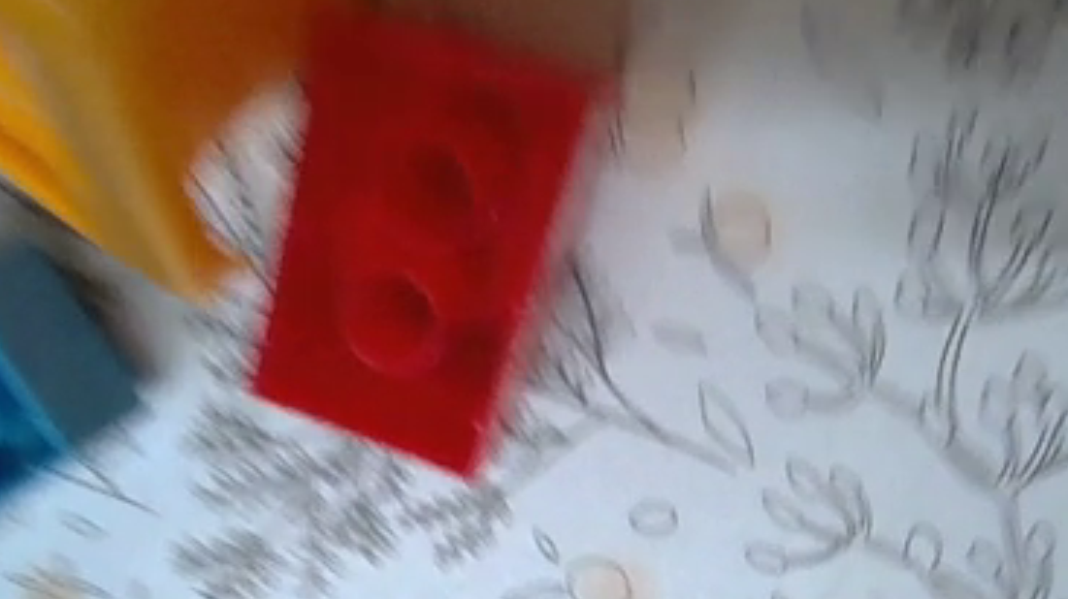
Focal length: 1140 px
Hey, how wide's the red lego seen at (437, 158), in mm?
Approximately 31 millimeters.
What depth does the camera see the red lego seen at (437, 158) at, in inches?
Approximately 5.1 inches.
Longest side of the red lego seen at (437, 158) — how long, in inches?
Approximately 1.9 inches.
